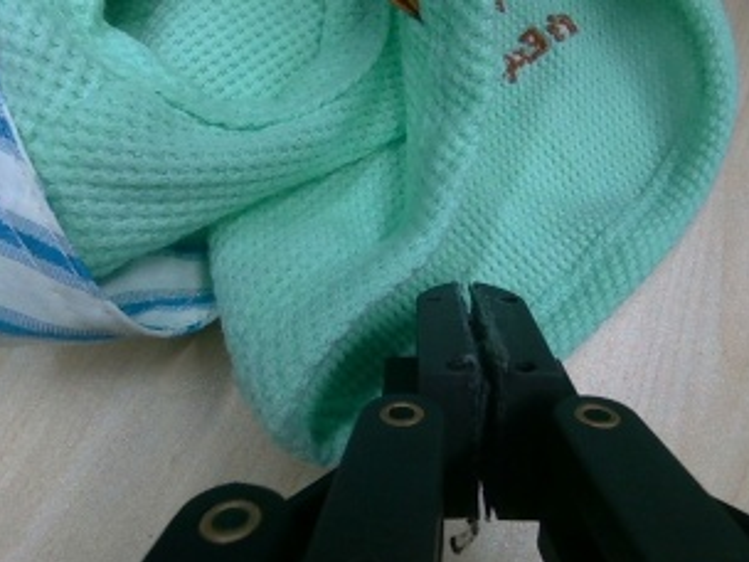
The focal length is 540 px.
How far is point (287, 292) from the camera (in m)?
0.084
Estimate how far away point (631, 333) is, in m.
0.124
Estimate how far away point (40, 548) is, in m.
0.095
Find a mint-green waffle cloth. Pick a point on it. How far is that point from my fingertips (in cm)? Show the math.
Where the fingertips would meet: pixel (464, 331), depth ≈ 11.4 cm
Mint-green waffle cloth: pixel (390, 154), depth ≈ 10.5 cm
Ahead = object depth − fingertip depth = 10.5 − 11.4 = -0.9 cm
Right of the fingertips ≈ -1.5 cm
Down from the fingertips ≈ -3.5 cm
Total distance = √(ahead² + right² + down²) = √((-0.9)² + (-1.5)² + (-3.5)²) = 3.9 cm
